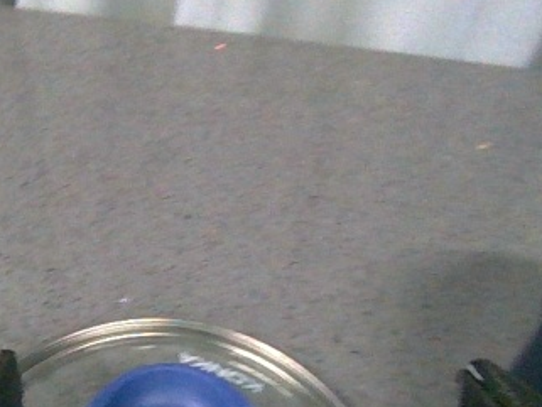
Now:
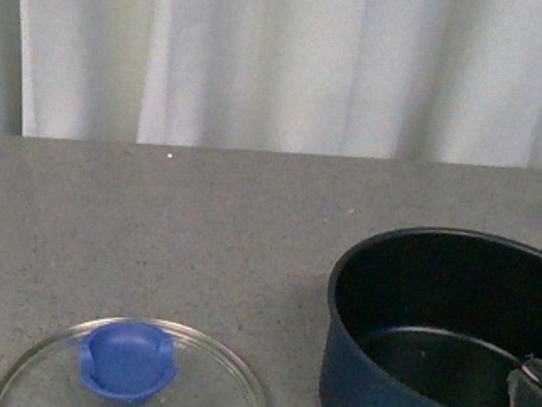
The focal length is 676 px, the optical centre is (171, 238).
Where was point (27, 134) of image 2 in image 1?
[24, 4]
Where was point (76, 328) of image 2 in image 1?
[83, 337]
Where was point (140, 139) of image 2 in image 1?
[180, 19]
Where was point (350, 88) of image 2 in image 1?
out of view
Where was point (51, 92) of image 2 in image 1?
out of view
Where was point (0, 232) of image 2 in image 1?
out of view
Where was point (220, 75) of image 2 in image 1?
out of view
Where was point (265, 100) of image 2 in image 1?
out of view
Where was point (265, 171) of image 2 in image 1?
[354, 77]
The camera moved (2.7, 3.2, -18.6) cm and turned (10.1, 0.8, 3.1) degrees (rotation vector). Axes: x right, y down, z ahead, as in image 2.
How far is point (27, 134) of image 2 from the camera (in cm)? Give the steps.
In image 1: (24, 4)
Lens distortion: small
Without the rotation = (24, 4) rotated by (-10.1, -0.8, -3.1) degrees = (12, 139)
Disparity in x = 12 − 27 = -15 px
Pixels from centre = 12 − 171 = -159 px
Depth = (focal length × move right − pixels from centre × move ahead) / disparity = (676 × 2.7 − (-159) × (-18.6)) / (-15) = (1825.2 − 2957.4) / (-15) = -1132.2 / (-15) = 75.5 cm
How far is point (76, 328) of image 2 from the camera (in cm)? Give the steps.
In image 1: (83, 337)
Lens distortion: small
Without the rotation = (83, 337) rotated by (-10.1, -0.8, -3.1) degrees = (78, 469)
Disparity in y = 469 − 328 = 141 px
Pixels from centre = 469 − 238 = 231 px
Depth = (focal length × move down − pixels from centre × move ahead) / disparity = (676 × 3.2 − 231 × (-18.6)) / 141 = (2163.2 − (-4296.6)) / 141 = 6459.8 / 141 = 45.8 cm
